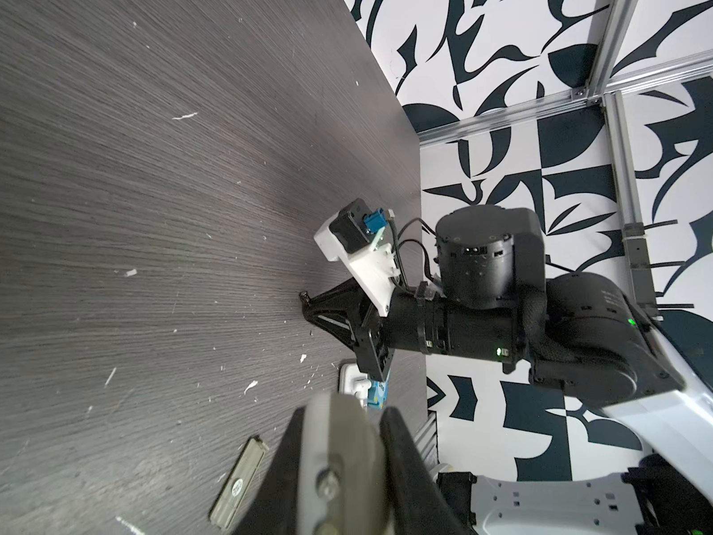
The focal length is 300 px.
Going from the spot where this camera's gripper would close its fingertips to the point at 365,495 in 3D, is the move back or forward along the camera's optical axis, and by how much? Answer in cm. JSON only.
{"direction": "back", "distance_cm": 3.4}

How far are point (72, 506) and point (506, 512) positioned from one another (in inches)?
18.85

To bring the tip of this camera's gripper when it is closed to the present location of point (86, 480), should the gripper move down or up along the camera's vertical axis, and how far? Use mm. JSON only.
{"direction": "down", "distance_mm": 61}

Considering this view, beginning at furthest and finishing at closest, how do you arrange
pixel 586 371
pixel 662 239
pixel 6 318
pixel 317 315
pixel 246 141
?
pixel 662 239 > pixel 317 315 > pixel 246 141 > pixel 586 371 > pixel 6 318

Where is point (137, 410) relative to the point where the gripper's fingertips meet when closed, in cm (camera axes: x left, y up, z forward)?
(13.2, -3.6, 8.7)

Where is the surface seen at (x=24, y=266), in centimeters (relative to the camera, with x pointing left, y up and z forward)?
(16.4, 0.1, 14.0)

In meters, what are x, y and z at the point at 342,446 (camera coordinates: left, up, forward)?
(0.003, -0.040, 0.073)

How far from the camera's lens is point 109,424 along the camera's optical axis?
0.17 metres

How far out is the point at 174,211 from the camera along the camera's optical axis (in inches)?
8.20

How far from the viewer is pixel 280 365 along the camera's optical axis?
29.9cm

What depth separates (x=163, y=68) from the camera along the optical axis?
0.20 m

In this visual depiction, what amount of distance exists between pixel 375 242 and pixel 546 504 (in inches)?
15.47

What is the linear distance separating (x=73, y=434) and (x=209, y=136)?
0.665ft

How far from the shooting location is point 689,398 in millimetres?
214

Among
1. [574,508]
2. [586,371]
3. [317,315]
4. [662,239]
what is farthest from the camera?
[662,239]

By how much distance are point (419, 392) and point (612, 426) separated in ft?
1.29

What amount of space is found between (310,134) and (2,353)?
0.32 meters

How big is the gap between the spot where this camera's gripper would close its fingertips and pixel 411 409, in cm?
61.3

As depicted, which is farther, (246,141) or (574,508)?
(574,508)

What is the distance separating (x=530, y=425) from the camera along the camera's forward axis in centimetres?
72.3

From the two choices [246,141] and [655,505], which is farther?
[655,505]

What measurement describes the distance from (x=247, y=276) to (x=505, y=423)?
0.74 meters

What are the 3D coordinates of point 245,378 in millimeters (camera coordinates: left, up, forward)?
(97, -90, 260)

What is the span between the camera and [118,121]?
178mm

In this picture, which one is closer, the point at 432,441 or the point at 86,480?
the point at 86,480

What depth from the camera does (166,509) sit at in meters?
0.20

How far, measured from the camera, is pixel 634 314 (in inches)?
8.96
